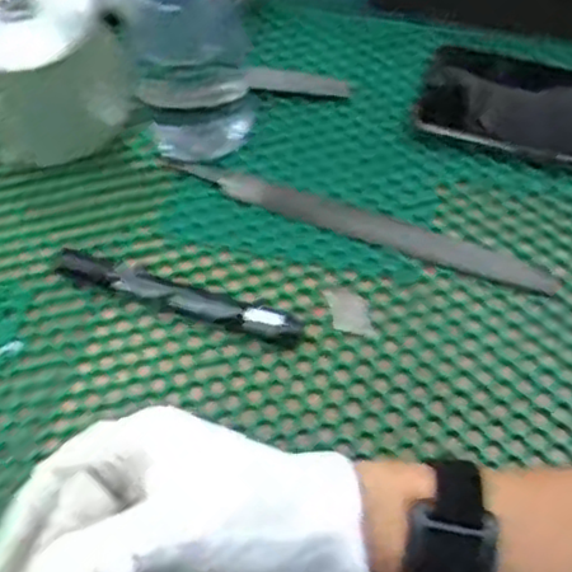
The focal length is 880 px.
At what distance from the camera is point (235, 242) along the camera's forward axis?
1.681 feet

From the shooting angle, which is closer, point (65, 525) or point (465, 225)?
point (65, 525)

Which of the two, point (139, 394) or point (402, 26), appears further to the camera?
point (402, 26)

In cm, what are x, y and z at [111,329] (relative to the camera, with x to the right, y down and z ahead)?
(-9.7, 2.4, 48.8)

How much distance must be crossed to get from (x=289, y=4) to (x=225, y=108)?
11.1 cm

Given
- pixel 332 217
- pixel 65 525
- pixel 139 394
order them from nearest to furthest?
pixel 65 525, pixel 139 394, pixel 332 217

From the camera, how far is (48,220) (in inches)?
20.84

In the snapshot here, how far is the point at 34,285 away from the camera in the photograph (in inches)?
19.69

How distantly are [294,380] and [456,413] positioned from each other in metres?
0.086

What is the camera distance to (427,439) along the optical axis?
1.470 feet

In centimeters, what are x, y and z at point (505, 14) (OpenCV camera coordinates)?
(14.9, -18.4, 60.3)

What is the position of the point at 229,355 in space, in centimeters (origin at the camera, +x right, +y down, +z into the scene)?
(-3.1, 3.8, 47.8)

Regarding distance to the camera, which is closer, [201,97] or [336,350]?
[336,350]

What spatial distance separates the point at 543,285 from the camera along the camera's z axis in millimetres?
494

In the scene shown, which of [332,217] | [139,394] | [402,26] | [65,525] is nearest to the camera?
[65,525]

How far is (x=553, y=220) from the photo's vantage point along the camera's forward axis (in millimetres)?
519

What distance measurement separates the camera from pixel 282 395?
46.2 cm

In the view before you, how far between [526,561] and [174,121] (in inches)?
13.21

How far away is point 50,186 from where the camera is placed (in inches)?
21.25

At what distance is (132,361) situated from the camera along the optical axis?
0.479 m

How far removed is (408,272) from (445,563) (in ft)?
0.642

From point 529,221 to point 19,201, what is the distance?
1.000 ft

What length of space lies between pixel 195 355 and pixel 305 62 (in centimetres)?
23.3
